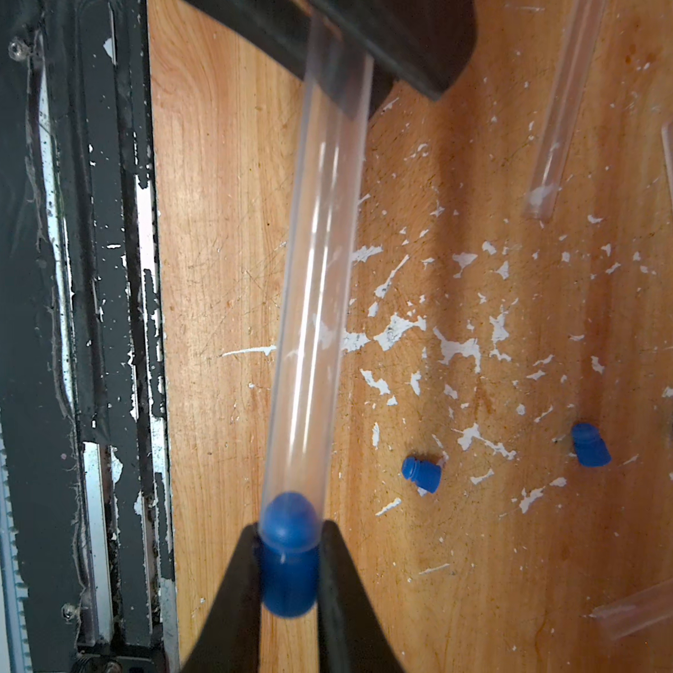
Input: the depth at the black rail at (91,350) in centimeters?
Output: 25.3
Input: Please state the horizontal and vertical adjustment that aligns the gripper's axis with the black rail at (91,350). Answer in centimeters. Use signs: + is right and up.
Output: [-13.6, -3.8]
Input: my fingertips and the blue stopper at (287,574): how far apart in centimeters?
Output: 1.9
